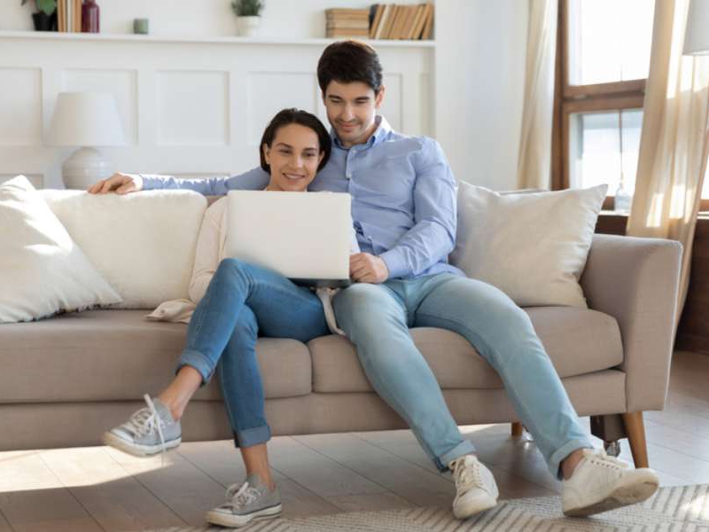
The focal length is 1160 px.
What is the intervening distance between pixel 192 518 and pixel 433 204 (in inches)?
40.1

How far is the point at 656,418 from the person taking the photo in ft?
11.7

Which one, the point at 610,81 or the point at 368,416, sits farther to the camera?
the point at 610,81

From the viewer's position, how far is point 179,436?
93.5 inches

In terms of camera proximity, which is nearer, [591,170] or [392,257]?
[392,257]

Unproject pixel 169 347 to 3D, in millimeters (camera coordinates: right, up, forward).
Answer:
(-411, -180, 2597)

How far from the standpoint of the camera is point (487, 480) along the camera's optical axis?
2402mm

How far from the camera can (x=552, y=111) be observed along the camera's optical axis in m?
6.04

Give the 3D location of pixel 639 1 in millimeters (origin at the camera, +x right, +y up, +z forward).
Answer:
(1378, 1280, 5608)

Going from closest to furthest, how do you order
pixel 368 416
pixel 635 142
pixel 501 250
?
pixel 368 416
pixel 501 250
pixel 635 142

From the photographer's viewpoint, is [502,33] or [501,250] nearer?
[501,250]

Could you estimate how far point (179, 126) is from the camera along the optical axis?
6.03 meters

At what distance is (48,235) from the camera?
2872mm

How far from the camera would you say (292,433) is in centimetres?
262

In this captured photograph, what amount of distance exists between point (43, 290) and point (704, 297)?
3.03m

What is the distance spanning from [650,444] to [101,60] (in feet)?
12.3

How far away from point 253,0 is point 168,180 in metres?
2.96

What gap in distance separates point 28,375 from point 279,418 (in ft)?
1.81

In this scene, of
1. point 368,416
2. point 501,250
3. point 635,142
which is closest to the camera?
point 368,416

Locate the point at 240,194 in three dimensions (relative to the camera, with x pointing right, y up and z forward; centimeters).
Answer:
(-25, 16, 259)

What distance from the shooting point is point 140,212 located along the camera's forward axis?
3107mm

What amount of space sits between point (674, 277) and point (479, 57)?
3727 millimetres

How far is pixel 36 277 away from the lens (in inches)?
109
